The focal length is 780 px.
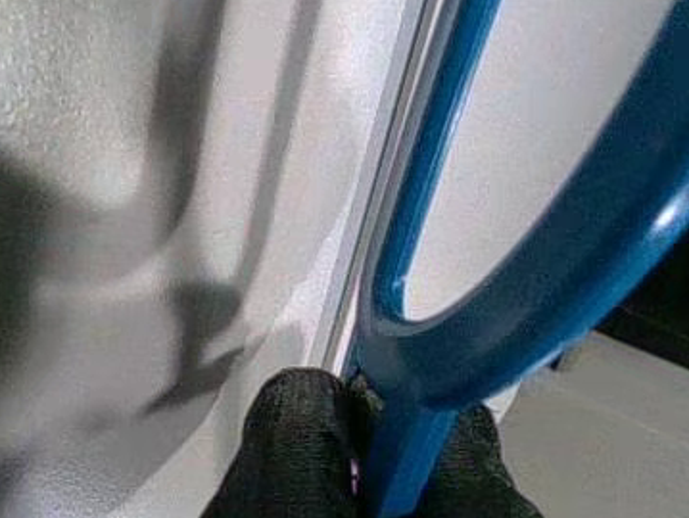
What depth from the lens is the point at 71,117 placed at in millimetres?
73

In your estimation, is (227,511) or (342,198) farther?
(342,198)

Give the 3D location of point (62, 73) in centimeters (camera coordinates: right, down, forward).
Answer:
(-2.6, -1.7, 7.0)

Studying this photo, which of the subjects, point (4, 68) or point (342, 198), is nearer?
point (4, 68)

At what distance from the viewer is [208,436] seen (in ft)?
0.385

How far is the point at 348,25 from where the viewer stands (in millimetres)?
112

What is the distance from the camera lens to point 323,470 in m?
0.074

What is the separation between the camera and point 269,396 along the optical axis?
0.096 meters

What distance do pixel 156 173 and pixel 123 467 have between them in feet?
0.134

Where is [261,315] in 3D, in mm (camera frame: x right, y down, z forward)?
(-13, 9, 118)

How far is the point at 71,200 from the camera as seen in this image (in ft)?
0.248

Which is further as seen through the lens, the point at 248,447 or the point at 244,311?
the point at 244,311

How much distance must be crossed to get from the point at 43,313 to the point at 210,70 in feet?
0.108

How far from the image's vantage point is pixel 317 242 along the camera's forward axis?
123mm

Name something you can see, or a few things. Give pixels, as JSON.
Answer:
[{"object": "blue bar", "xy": [563, 248]}]

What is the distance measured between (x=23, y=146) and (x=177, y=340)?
39mm

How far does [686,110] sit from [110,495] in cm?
8.2

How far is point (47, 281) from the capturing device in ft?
0.251
